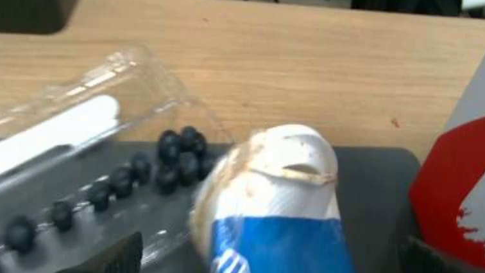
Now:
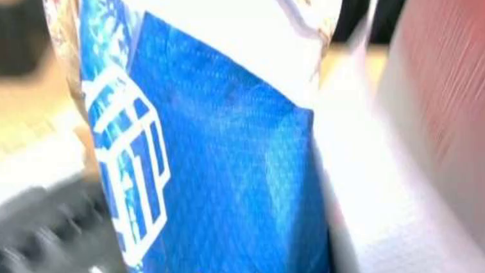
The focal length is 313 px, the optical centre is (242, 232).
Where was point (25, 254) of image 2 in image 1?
[54, 224]
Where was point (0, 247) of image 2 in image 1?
[25, 215]
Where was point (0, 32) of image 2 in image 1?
out of view
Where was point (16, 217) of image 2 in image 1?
[42, 181]
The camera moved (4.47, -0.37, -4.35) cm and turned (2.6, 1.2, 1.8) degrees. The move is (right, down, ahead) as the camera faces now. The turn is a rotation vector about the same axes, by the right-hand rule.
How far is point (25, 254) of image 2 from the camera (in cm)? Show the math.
In image 1: (54, 224)
Lens distortion: small, but non-square pixels can throw off triangulation
Estimated depth ≈ 26.3 cm
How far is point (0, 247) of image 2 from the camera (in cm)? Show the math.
In image 1: (25, 215)
Lens distortion: small
Corrected for the turn = (25, 215) rotated by (-2.6, -1.2, -1.8) degrees = (15, 236)
Shift in x = 15 - 0 = 15 px
Pixels from centre = 15 - 242 = -227 px
Depth = (focal length * move right - pixels from centre * move ahead) / shift = (313 * 4.47 - (-227) * (-4.35)) / 15 = (1399.11 - 987.45) / 15 = 411.66 / 15 = 27.4 cm
